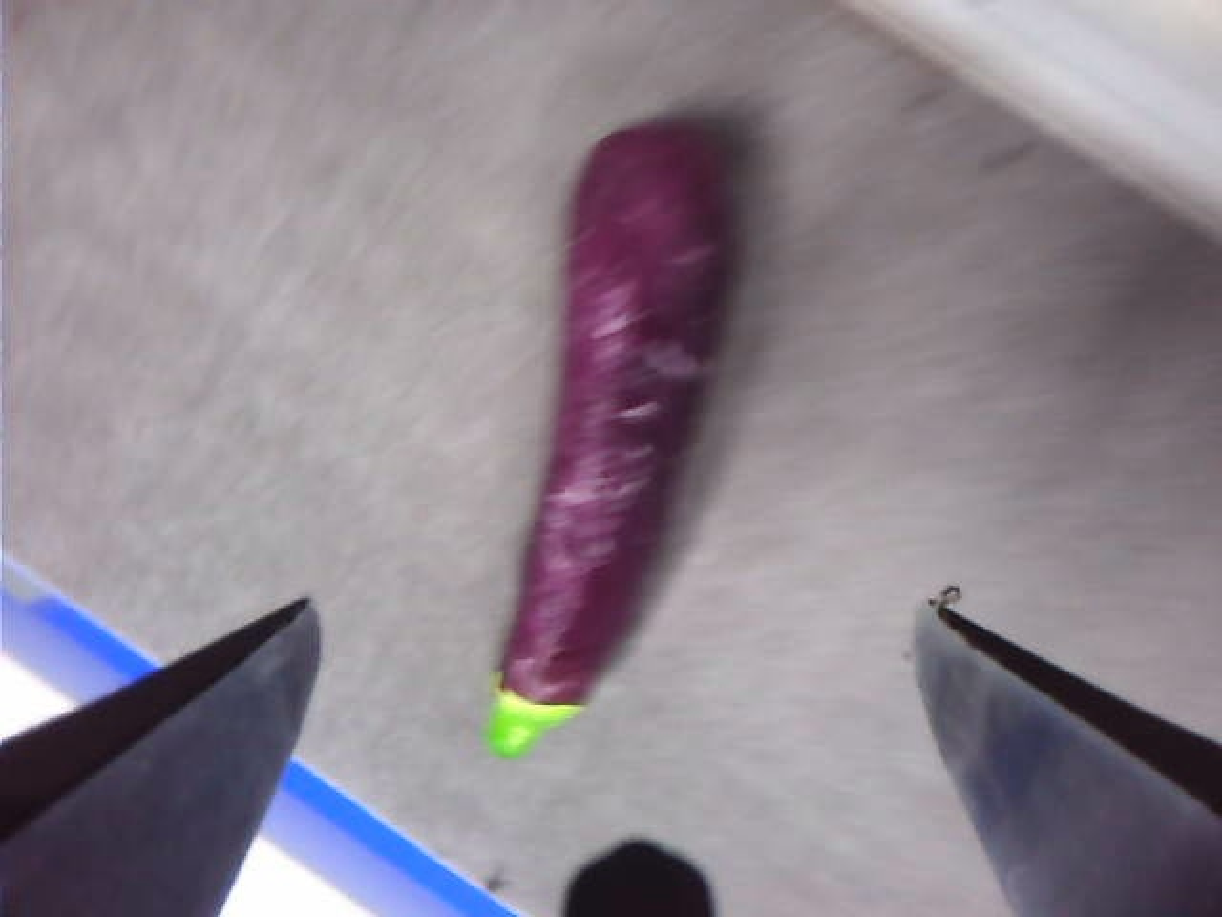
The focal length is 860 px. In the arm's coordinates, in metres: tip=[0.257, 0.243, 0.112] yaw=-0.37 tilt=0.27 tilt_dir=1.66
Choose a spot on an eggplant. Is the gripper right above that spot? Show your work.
Eggplant: pixel (621, 430)
Spot straight below the gripper: (664, 519)
Offset right in the image ≈ -0.009 m
Offset up in the image ≈ 0.023 m
Image right, in the arm's axes = (cos(yaw), sin(yaw)) = (cos(-0.37), sin(-0.37)) = (0.932, -0.362)
Image up, in the arm's axes = (-sin(yaw), cos(yaw)) = (0.362, 0.932)
Move = offset right * image right + offset up * image up = -0.009 * (0.932, -0.362) + 0.023 * (0.362, 0.932) = (0.000, 0.025) m
New position = tip + move = (0.257, 0.243) + (0.000, 0.025) = (0.257, 0.268) m
Distance to move = sqrt(0.000^2 + 0.025^2) = 0.025 m
Lined up (within 0.02 m)? 0.025 >= 0.02, so no
